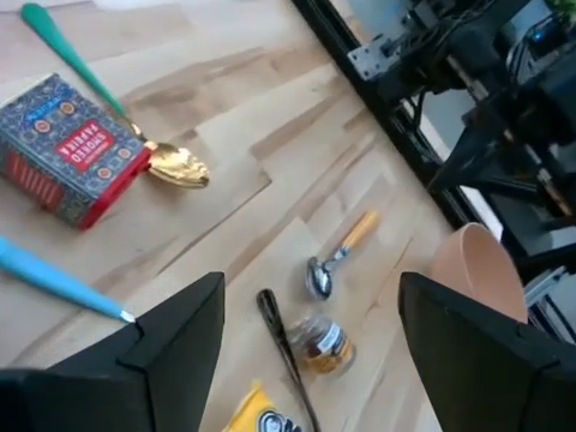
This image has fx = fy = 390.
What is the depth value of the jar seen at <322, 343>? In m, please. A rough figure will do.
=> 0.32 m
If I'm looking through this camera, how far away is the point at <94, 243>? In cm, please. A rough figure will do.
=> 27 cm
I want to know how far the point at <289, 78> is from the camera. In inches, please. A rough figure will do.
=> 20 in
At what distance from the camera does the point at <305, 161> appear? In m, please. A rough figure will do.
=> 0.46 m
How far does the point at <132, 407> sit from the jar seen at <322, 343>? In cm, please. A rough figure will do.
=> 28 cm
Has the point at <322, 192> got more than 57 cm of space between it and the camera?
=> Nope
